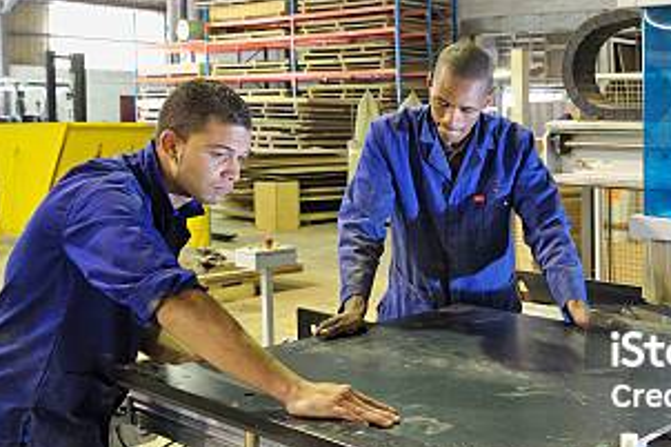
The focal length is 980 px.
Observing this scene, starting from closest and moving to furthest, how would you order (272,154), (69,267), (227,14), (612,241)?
1. (69,267)
2. (612,241)
3. (272,154)
4. (227,14)

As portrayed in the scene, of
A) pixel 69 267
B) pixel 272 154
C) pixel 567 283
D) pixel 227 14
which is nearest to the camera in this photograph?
pixel 69 267

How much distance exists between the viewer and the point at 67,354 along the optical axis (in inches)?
76.7

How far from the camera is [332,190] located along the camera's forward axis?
477 inches

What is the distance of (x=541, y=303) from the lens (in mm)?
3516

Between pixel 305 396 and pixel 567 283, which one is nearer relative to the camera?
pixel 305 396

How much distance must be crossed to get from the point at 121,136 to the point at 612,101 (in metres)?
4.91

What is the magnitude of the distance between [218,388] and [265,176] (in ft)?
32.8

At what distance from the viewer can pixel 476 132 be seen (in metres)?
2.71

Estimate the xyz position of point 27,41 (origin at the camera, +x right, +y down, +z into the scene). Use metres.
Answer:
(-4.93, -2.96, 16.62)

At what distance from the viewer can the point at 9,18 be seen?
1643 cm

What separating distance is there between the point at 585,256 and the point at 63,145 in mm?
4446

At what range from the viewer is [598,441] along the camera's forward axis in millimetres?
1293

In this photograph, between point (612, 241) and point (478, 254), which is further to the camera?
point (612, 241)

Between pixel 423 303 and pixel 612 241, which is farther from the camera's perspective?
pixel 612 241

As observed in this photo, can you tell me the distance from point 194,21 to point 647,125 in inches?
560

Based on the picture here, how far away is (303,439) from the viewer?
1406 millimetres

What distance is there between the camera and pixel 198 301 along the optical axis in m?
1.60

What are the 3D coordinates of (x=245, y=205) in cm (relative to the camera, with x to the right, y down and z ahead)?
(-108, -22, 1222)

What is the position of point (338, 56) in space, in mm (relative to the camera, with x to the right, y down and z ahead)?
(59, -2286, 13510)

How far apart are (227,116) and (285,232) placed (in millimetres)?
9196

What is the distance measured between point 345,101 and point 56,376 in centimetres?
1061

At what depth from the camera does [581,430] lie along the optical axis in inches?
53.0
